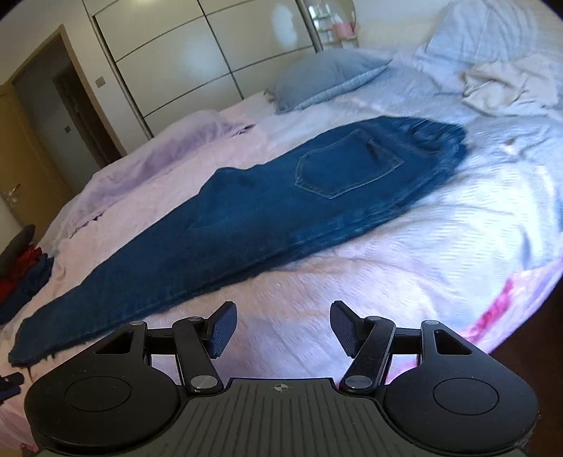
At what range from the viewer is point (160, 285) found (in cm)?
29.8

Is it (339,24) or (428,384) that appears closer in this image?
(428,384)

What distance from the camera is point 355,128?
40.0 centimetres

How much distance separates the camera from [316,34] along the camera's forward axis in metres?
1.733

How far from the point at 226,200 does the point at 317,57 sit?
77.7 cm

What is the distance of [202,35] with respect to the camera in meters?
1.595

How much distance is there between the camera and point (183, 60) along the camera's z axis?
168.1cm

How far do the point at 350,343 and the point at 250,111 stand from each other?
111.1cm

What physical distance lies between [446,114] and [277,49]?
2.027 metres

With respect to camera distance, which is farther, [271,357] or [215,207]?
[215,207]

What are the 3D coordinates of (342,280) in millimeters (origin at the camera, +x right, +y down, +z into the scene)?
(55, 33, 235)

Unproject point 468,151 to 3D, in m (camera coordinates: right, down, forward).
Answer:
(0.270, -0.134, 0.293)

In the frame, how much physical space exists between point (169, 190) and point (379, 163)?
55.4 cm

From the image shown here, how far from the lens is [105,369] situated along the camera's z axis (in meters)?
0.053

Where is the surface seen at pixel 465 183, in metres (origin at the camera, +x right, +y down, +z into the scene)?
(0.222, -0.073, 0.257)

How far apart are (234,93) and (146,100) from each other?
2.541 feet

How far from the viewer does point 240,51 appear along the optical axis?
69.71 inches

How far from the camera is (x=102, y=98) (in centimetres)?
157.5

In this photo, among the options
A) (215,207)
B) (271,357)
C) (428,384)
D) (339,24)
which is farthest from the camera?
(339,24)

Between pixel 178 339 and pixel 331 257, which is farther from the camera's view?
pixel 331 257

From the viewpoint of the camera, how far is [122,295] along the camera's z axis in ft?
1.016

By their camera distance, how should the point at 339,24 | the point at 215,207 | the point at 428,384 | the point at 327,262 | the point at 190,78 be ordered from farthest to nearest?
the point at 190,78, the point at 339,24, the point at 215,207, the point at 327,262, the point at 428,384

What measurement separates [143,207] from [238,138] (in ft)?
1.155
